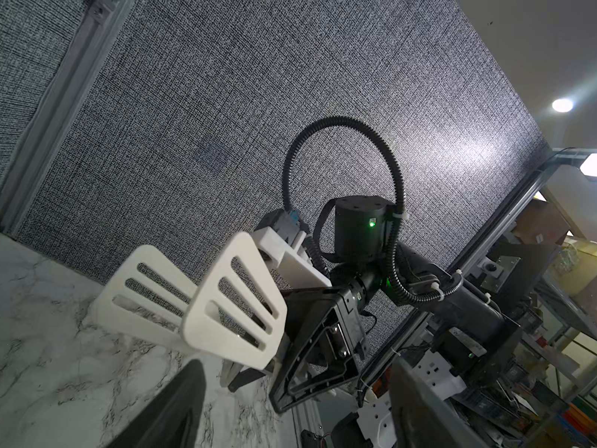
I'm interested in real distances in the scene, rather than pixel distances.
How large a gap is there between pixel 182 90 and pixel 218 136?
108 mm

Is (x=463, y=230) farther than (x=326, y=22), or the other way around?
(x=463, y=230)

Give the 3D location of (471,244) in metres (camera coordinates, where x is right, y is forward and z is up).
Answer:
(0.520, 0.758, -0.059)

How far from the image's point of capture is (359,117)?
0.61 meters

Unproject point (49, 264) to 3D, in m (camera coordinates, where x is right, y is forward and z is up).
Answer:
(-0.496, 0.488, -0.076)

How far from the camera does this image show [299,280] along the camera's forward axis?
25.0 cm

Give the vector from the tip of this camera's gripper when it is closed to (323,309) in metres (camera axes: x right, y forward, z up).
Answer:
(0.023, 0.115, -0.014)

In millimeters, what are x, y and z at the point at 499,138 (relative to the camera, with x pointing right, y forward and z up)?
(539, 682, 214)

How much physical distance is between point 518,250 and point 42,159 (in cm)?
120.5

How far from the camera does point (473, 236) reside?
75.3 cm

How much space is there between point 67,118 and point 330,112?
546 mm

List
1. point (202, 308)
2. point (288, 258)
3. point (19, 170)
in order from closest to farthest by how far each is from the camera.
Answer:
point (202, 308) → point (288, 258) → point (19, 170)

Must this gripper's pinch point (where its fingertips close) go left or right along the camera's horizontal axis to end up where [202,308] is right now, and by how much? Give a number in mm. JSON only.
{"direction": "left", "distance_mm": 37}

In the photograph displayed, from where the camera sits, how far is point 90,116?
50.8cm

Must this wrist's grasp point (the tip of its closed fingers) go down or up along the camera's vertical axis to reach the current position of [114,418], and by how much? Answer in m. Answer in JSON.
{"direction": "down", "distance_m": 0.213}

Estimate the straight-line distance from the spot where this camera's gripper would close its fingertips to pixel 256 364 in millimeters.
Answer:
50

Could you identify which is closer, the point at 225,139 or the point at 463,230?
the point at 225,139

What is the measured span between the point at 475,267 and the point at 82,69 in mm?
1071

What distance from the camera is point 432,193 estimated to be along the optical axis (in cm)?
69.0

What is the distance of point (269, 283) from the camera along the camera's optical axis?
139 millimetres

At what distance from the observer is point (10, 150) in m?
0.46

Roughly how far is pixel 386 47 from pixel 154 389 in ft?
2.62

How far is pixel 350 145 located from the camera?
61.8 centimetres

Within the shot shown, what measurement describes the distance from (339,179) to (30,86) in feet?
2.02

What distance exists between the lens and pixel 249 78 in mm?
547

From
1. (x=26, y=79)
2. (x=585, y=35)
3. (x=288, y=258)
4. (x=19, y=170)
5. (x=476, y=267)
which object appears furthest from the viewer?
(x=585, y=35)

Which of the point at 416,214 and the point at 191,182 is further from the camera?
the point at 416,214
